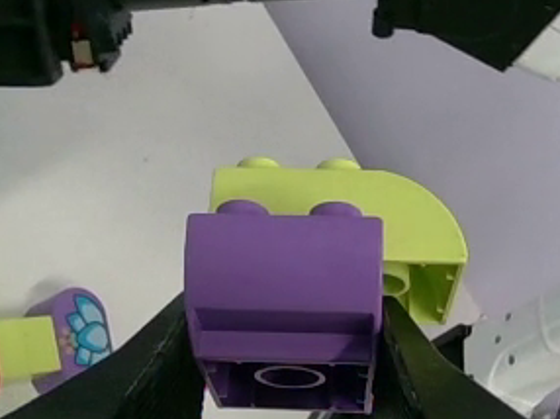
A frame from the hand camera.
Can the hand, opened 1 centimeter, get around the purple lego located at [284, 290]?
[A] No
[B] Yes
[A]
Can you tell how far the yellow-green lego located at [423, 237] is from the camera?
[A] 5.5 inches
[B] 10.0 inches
[A]
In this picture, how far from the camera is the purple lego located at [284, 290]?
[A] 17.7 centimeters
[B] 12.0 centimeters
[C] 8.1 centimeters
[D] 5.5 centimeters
[B]
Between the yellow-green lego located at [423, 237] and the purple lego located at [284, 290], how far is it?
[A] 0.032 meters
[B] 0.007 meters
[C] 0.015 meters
[A]
